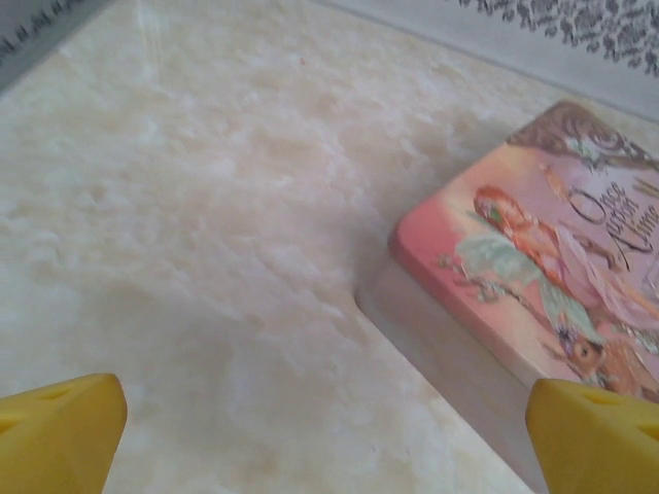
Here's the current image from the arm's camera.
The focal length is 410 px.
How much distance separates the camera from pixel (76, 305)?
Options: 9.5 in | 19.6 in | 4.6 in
9.5 in
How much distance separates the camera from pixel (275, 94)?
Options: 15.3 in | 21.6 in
15.3 in
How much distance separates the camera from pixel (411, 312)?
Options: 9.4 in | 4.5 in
9.4 in
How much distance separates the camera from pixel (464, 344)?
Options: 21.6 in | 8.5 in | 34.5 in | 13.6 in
8.5 in
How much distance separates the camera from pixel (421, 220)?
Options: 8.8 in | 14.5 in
8.8 in
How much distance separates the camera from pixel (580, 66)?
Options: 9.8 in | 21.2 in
21.2 in
